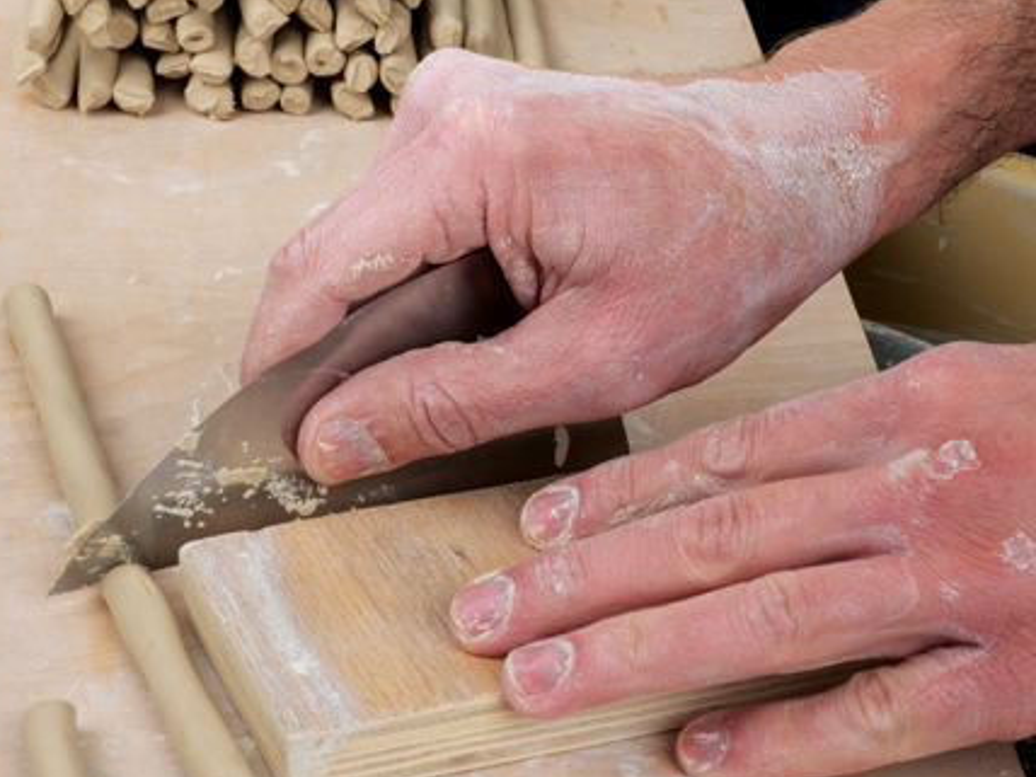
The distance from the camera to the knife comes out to fifty-four centimetres.
